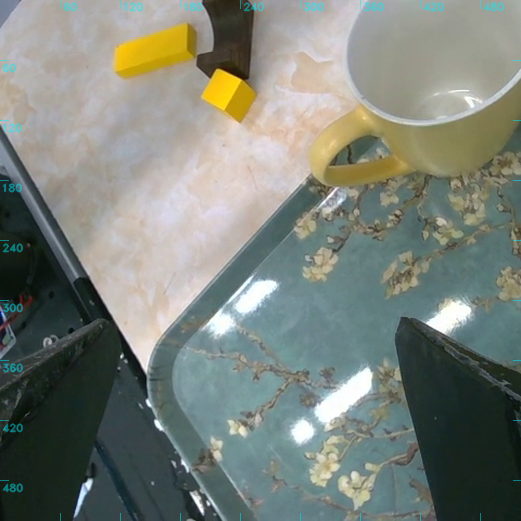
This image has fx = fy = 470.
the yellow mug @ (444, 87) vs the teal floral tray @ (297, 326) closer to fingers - The teal floral tray
